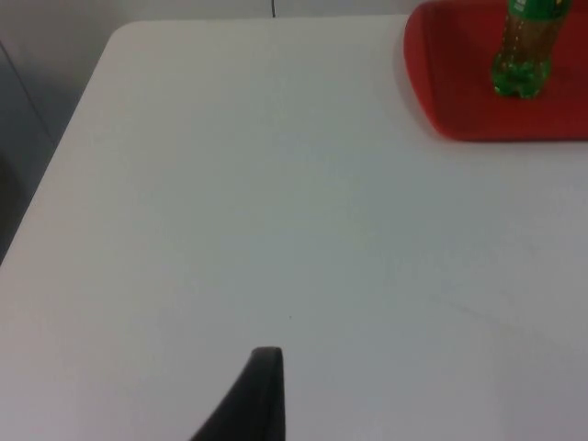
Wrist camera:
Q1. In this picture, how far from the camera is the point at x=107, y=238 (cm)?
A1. 51.8

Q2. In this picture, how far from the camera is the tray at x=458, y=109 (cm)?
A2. 60.0

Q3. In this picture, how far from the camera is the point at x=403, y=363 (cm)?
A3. 42.3

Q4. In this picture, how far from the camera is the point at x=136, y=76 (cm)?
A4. 68.0

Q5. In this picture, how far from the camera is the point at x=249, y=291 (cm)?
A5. 47.2

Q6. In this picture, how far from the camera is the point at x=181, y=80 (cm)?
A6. 67.0

